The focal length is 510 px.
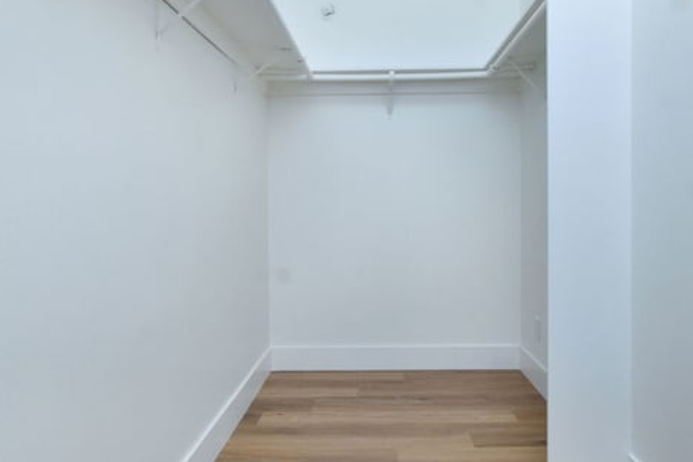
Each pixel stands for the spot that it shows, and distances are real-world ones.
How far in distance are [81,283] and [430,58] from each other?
10.0 feet

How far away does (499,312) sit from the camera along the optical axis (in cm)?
372

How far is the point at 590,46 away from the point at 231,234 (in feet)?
5.96

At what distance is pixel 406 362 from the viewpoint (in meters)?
3.70

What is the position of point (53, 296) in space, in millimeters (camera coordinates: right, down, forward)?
(-688, 154, 1127)

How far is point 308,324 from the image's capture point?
12.1ft

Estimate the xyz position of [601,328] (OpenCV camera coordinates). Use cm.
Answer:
(100, 39, 210)

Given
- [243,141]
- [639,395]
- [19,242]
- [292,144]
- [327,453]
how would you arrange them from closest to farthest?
[19,242] → [639,395] → [327,453] → [243,141] → [292,144]

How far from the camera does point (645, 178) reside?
78.6 inches

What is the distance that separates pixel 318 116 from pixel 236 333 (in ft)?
5.64

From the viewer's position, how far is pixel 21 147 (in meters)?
1.03

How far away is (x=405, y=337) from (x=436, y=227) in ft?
2.71

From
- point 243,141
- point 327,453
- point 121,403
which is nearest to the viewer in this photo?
point 121,403

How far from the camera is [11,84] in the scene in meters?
1.00

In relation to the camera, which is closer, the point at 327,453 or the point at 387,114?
the point at 327,453

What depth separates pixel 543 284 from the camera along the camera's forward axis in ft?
10.6

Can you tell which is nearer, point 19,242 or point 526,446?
point 19,242

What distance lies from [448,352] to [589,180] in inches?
76.4

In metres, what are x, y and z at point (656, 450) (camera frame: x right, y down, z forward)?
(1.10, 0.79, 1.91)

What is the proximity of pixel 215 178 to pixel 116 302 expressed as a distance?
1.08m

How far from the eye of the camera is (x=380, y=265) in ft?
12.1

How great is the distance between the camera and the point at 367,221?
12.1 ft

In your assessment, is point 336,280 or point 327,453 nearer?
point 327,453
